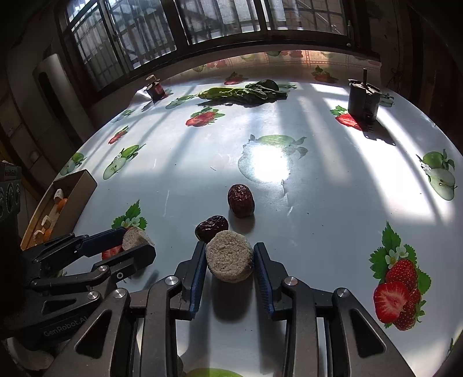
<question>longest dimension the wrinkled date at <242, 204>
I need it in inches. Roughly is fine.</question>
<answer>1 inch</answer>
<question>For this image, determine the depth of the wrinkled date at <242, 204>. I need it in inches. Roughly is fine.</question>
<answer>6 inches</answer>
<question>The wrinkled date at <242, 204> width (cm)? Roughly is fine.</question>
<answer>2 centimeters</answer>
